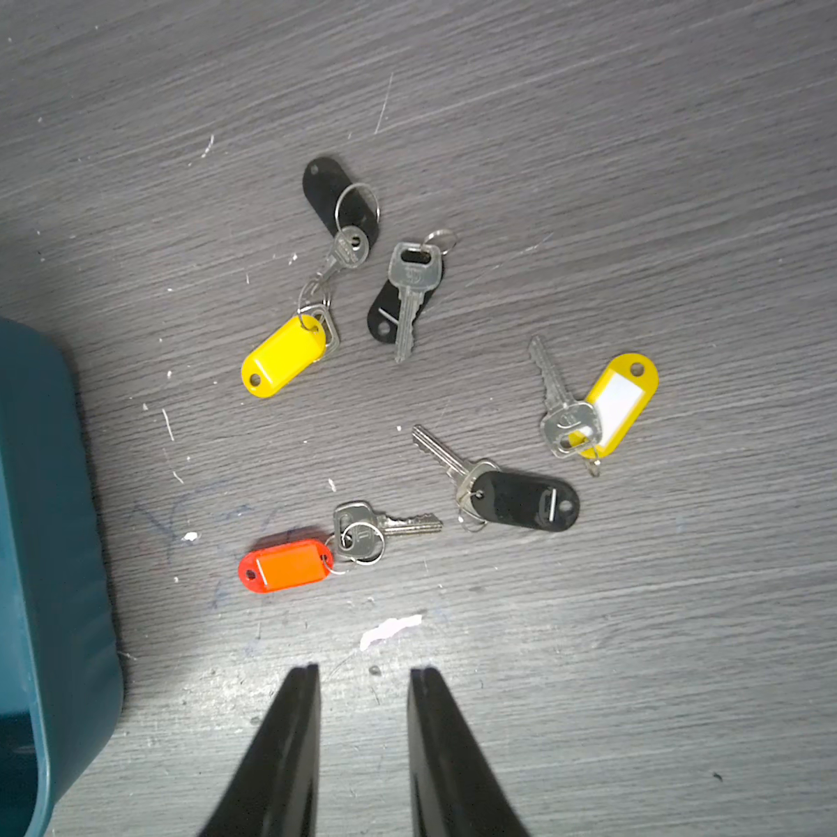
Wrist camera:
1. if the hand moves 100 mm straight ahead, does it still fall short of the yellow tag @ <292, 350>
Yes
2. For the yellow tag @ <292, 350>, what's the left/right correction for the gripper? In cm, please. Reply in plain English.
To line the gripper up with the yellow tag @ <292, 350>, it needs to move 4.4 cm to the left.
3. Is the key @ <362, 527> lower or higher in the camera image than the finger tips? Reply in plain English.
The key @ <362, 527> is higher in the camera image.
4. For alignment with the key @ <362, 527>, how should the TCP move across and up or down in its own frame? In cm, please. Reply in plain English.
The alignment correction needed for the key @ <362, 527> in the gripper frame is 1.0 cm to the left and 6.1 cm down.
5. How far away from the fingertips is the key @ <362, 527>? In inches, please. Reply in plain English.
The gap from the gripper tips to the key @ <362, 527> is around 5.4 in.
